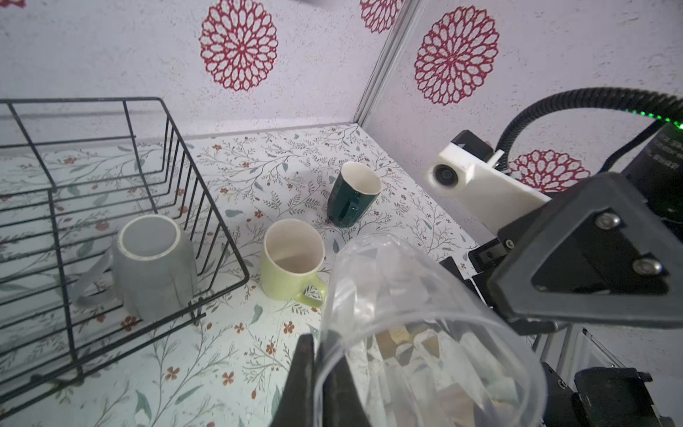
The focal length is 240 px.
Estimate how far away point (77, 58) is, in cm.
37.4
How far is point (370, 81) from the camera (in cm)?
79.9
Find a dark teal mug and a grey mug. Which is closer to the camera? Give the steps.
Dark teal mug: pixel (353, 200), depth ~ 43.0 cm
Grey mug: pixel (155, 265), depth ~ 23.1 cm
Comparison: 23.1 < 43.0
Closer: grey mug
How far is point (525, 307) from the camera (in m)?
0.102
